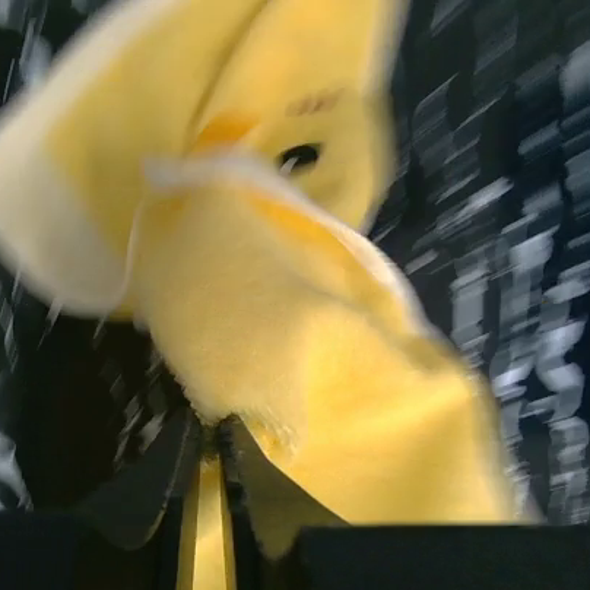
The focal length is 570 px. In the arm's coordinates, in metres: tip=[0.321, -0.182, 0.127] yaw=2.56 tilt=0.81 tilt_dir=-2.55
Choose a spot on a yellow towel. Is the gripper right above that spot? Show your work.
Yellow towel: pixel (259, 146)
Spot straight below the gripper: (117, 366)
Offset right in the picture ≈ 0.059 m
Offset up in the picture ≈ 0.095 m
Picture right, in the arm's axes = (cos(yaw), sin(yaw)) = (cos(2.56), sin(2.56)) = (-0.836, 0.549)
Picture up, in the arm's axes = (-sin(yaw), cos(yaw)) = (-0.549, -0.836)
Move = offset right * picture right + offset up * picture up = 0.059 * (-0.836, 0.549) + 0.095 * (-0.549, -0.836) = (-0.101, -0.047) m
Goal = tip + move = (0.321, -0.182) + (-0.101, -0.047) = (0.220, -0.229) m
Length of the move = sqrt((-0.101)^2 + (-0.047)^2) = 0.111 m
Lined up (within 0.02 m)? 0.111 >= 0.02, so no
